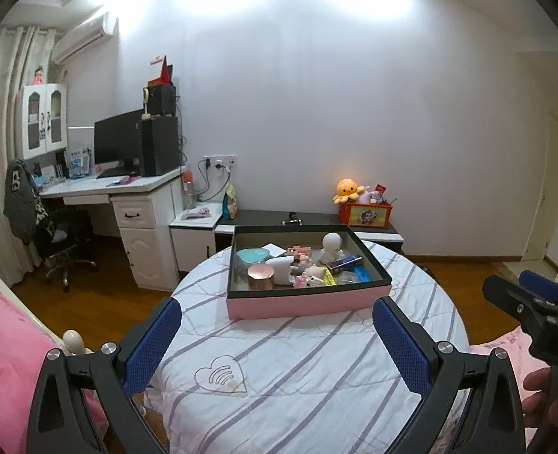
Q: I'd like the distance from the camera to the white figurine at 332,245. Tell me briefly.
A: Maybe 47.2 cm.
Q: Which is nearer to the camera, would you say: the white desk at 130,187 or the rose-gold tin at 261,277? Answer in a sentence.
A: That's the rose-gold tin.
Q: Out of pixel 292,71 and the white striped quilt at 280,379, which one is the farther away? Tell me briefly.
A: Pixel 292,71, I'd say.
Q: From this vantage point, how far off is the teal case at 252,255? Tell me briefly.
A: 45.9 cm from the camera.
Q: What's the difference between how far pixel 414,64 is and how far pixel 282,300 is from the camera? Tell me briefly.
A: Roughly 82.7 cm farther from the camera.
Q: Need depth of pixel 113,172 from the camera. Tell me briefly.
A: Somewhere near 139.3 cm.
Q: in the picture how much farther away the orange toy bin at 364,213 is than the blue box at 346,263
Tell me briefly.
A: Roughly 95.1 cm.
